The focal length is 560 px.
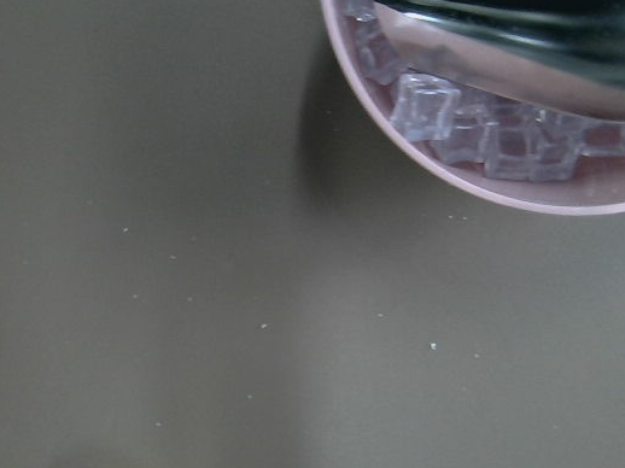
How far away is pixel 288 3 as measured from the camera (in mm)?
319

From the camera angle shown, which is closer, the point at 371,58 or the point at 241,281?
the point at 371,58

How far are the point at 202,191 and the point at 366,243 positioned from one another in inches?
3.94

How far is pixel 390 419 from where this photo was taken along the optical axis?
0.33 meters

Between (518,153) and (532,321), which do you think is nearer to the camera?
(518,153)

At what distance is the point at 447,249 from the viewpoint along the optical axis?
320 millimetres

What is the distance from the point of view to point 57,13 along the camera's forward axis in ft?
1.07

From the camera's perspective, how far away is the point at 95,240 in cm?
33.1

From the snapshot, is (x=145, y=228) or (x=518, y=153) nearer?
(x=518, y=153)

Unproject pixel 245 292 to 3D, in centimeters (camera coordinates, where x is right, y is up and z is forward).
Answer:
(-3.9, -3.4, 32.7)

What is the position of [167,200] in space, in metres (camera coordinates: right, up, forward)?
(-0.085, 0.019, 0.328)

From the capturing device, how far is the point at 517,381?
1.052ft

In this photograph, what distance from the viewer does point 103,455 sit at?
336 millimetres

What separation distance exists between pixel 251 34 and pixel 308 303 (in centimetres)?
15.7

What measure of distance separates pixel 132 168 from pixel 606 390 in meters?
0.30

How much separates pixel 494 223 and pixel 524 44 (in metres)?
0.12

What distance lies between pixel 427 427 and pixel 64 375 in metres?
0.22

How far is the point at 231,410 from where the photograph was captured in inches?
13.02

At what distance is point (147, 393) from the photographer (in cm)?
33.3

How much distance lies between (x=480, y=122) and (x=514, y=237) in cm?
8.6

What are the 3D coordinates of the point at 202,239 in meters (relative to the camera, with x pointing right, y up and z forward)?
(-0.065, -0.003, 0.327)
